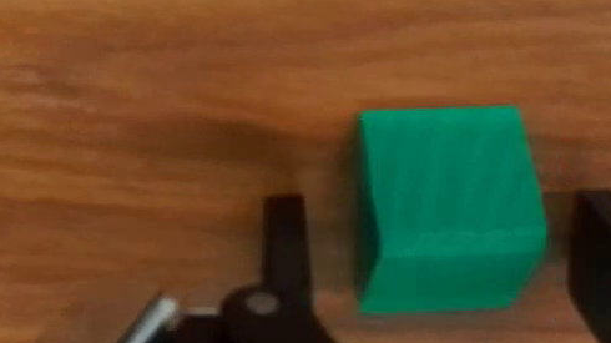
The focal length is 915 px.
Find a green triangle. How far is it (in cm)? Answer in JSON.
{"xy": [453, 199], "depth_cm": 15.9}
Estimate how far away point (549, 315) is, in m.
0.18
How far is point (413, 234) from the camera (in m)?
0.15
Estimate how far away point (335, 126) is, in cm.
17.4
